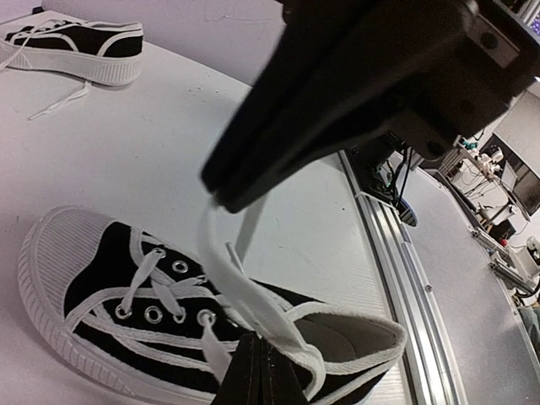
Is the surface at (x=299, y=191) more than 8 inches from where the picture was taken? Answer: Yes.
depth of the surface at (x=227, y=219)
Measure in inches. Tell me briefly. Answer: That's 10.7 inches.
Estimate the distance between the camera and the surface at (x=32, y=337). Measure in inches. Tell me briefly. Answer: That's 4.6 inches.
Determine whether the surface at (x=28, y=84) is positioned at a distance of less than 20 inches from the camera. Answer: Yes.
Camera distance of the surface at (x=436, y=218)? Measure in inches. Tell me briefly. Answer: Around 22.4 inches.
